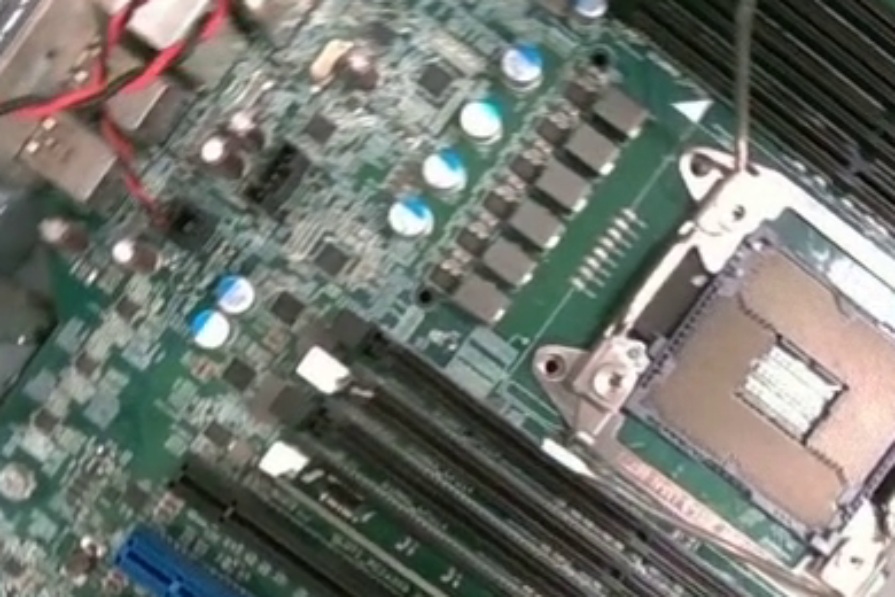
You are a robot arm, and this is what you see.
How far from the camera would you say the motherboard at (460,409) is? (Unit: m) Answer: It's 0.201 metres away.
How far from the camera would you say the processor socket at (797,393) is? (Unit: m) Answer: It's 0.208 metres away.
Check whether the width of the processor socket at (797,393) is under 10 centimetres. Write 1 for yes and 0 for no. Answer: 1
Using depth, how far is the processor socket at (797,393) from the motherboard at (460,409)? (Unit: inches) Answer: It comes to 3.1 inches.
